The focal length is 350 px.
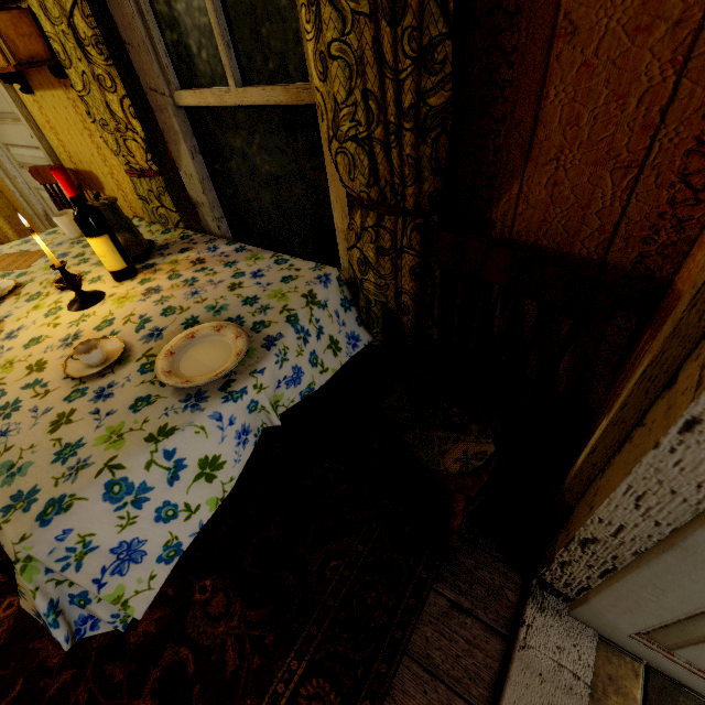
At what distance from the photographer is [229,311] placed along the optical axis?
4.39 ft

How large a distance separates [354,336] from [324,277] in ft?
0.94

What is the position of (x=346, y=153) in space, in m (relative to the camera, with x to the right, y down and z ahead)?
(-0.02, -0.62, 1.09)

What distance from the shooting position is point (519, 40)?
0.84 meters

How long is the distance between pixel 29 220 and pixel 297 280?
14.5 feet

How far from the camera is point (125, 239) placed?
1.66 meters

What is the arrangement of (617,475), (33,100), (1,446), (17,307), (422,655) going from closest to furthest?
(617,475), (1,446), (422,655), (17,307), (33,100)

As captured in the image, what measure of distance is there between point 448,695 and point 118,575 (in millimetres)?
1098

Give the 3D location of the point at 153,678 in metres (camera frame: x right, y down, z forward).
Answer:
(-0.71, 1.17, 1.27)

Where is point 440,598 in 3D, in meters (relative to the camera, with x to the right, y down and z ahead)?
(0.33, 0.94, 1.34)

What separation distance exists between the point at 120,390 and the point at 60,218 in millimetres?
1505

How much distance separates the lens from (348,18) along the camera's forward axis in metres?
0.87

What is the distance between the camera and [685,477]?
25.7 inches

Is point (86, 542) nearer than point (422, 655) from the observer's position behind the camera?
Yes

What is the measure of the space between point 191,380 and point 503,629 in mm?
1381

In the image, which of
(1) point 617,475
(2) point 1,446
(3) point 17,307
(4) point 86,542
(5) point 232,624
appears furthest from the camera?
(3) point 17,307

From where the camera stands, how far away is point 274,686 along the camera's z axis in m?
1.21

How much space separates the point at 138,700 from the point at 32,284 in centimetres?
179

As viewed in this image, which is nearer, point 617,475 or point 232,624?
point 617,475

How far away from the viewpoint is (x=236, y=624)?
1.35m

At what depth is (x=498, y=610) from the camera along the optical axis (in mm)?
1296

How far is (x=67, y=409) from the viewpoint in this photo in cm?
107

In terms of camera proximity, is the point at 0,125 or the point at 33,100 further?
the point at 0,125
